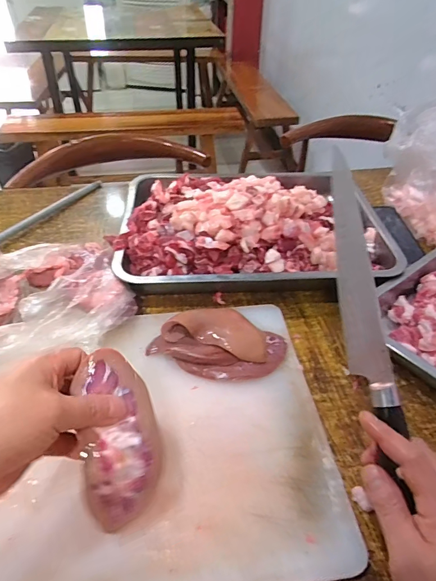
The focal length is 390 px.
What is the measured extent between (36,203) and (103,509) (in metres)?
0.572

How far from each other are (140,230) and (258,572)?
430mm

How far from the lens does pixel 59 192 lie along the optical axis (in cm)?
72.8

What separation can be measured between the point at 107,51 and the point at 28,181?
2003mm

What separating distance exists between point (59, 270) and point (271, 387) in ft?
1.052

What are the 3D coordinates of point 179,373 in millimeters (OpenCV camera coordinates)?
(-42, 91, 426)

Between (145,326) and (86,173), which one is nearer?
(145,326)

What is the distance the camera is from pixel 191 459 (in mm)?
358

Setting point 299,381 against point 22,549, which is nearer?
point 22,549

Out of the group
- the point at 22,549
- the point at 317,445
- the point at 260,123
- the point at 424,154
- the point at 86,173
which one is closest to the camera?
the point at 22,549

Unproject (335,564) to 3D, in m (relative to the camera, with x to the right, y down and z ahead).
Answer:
(0.090, 0.210, 0.298)

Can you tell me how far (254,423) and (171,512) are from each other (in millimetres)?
112

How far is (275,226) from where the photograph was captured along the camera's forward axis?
532mm

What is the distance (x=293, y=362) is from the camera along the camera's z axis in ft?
1.440

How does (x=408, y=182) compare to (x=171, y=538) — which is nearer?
(x=171, y=538)

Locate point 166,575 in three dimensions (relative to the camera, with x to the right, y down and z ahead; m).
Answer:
(-0.039, 0.212, 0.291)

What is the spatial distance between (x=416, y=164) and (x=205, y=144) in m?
1.397

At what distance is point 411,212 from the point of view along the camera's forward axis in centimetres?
64.7

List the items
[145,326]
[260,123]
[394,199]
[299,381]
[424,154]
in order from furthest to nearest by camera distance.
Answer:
[260,123] → [394,199] → [424,154] → [145,326] → [299,381]

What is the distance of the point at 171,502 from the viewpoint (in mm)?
328

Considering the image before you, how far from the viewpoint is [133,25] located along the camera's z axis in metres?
2.115

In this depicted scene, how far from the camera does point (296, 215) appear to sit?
557 millimetres

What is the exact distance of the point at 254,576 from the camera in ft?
0.966
